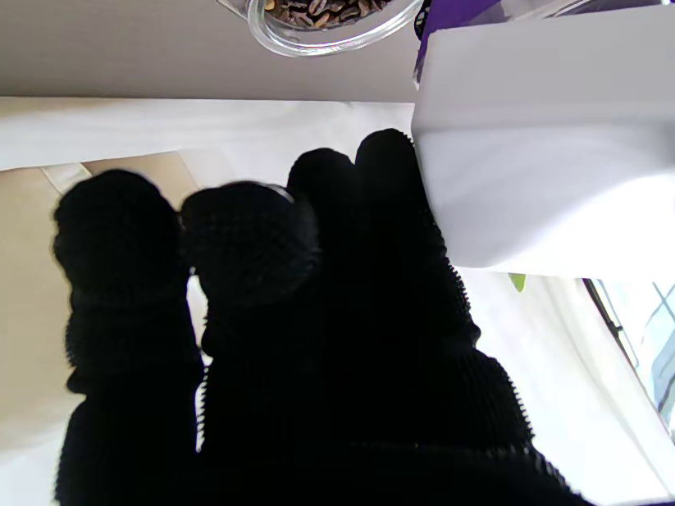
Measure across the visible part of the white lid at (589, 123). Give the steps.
True span ~ 6.2 cm
Edges: (579, 14), (605, 277)
Span in the image = sqrt((605 - 579)**2 + (277 - 14)**2) = 264 px
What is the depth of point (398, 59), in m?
0.600
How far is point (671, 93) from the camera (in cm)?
8.2
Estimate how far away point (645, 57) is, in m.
0.087
